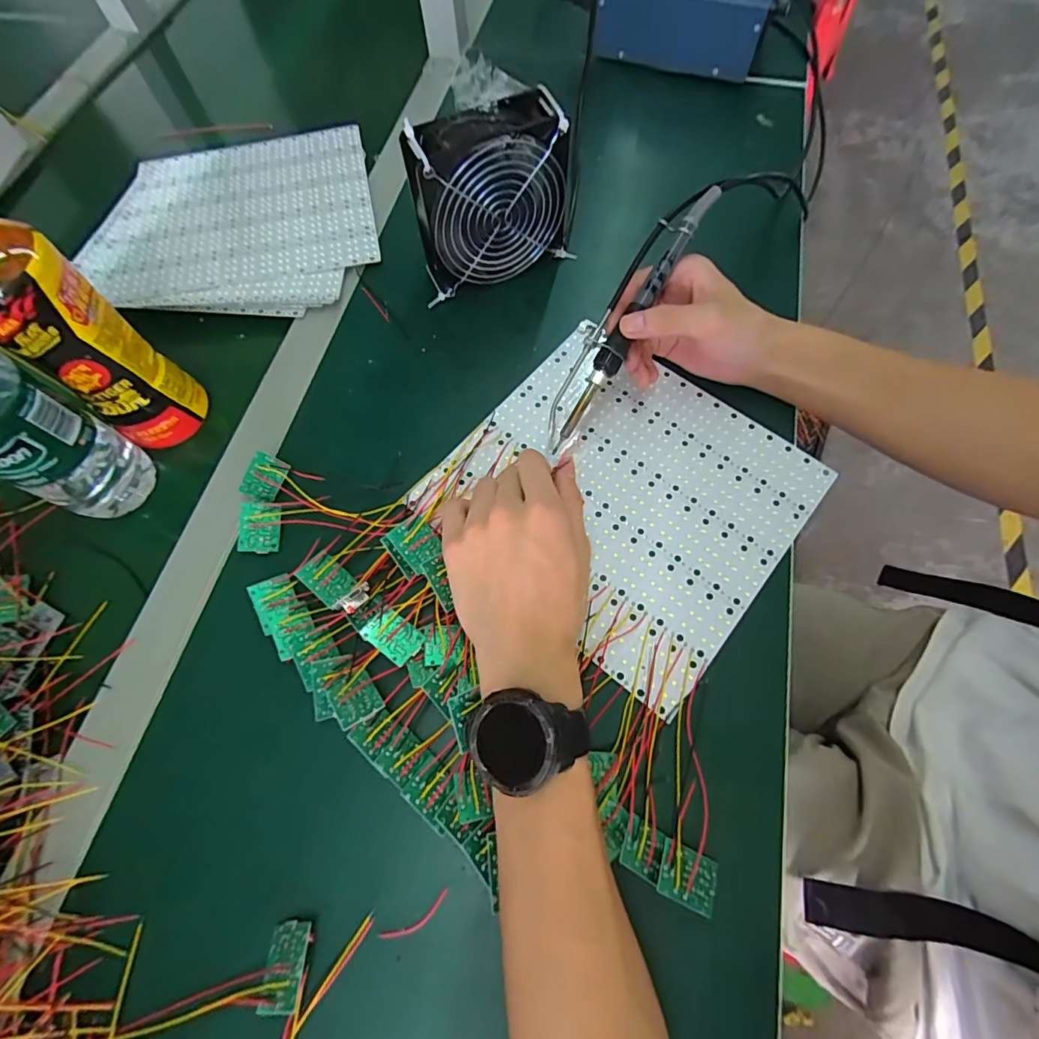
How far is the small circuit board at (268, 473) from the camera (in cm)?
36.3
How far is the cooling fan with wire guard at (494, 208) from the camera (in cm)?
39.6
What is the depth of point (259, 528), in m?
0.349
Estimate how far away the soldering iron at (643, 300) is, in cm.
35.8
